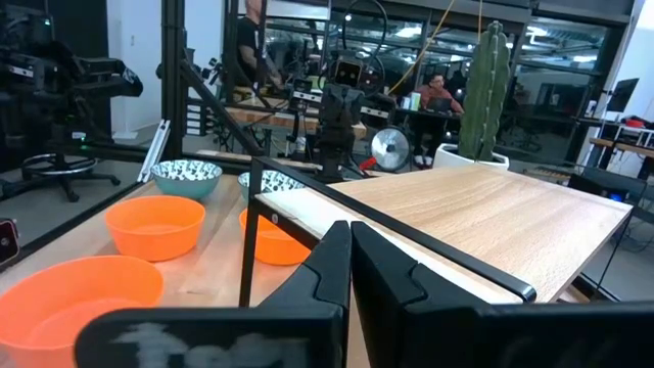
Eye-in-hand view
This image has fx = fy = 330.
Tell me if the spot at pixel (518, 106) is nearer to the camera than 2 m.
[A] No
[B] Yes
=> A
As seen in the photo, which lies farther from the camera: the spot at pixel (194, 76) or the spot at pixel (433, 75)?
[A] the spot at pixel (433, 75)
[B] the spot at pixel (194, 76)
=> A
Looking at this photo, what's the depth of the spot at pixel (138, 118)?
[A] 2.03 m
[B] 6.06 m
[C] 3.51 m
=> C
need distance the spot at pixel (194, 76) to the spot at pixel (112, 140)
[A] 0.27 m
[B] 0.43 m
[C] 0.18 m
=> A
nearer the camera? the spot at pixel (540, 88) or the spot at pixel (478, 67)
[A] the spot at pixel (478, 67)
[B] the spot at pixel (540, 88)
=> A
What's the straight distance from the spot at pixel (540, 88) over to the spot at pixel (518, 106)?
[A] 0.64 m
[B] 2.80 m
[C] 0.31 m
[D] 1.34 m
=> C
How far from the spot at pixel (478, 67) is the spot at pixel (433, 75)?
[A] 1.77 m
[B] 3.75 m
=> B
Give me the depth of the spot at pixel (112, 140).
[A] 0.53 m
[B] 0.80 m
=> B
